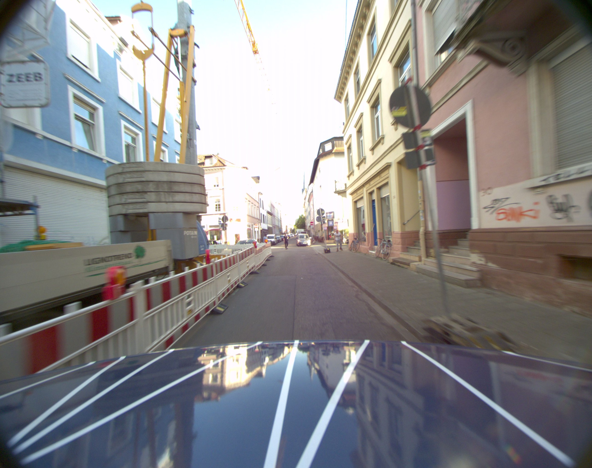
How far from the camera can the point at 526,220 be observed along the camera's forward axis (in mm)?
3543

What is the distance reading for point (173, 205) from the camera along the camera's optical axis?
5.96 metres

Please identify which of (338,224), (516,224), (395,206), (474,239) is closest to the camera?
(516,224)

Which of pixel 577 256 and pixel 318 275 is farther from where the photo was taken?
pixel 318 275

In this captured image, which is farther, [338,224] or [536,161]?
[338,224]

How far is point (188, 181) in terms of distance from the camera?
6146 mm

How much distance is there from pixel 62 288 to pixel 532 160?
6.82 metres

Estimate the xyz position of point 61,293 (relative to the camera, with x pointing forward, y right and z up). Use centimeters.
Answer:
(233, -264, -63)

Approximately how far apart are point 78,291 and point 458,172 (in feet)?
27.6

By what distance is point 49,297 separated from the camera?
2217 mm

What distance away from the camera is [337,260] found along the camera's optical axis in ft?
38.4

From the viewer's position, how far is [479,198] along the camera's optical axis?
4.42m

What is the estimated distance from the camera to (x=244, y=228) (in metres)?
31.3

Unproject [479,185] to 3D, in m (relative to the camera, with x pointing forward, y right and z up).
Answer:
(4.41, 3.86, 1.07)

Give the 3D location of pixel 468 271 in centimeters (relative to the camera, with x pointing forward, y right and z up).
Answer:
(492, 405, -83)

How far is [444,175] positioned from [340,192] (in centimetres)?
1064

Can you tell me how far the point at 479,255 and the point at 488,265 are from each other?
262mm

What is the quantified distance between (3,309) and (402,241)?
29.2 feet

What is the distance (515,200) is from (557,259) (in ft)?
3.82

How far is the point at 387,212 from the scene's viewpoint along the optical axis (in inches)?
401

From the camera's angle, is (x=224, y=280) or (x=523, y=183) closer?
(x=523, y=183)

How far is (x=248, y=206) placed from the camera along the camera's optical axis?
34151 mm

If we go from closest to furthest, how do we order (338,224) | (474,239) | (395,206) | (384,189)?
(474,239) < (395,206) < (384,189) < (338,224)
